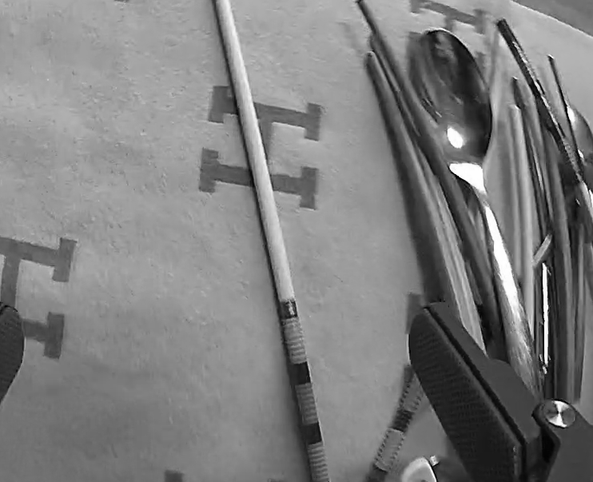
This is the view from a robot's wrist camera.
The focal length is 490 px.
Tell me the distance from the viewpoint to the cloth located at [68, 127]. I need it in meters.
About 0.169 meters.
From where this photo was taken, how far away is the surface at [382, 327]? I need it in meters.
Its depth is about 0.187 meters.
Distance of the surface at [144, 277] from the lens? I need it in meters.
The depth is 0.168 meters.
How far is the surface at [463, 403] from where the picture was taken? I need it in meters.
The surface at [463, 403] sits about 0.096 meters away.
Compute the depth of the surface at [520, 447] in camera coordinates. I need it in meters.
Estimated at 0.075 meters.
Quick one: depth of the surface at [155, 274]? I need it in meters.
The surface at [155, 274] sits about 0.169 meters away.
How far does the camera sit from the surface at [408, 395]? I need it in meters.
That's 0.184 meters.
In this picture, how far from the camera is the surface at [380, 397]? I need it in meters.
The surface at [380, 397] sits about 0.182 meters away.
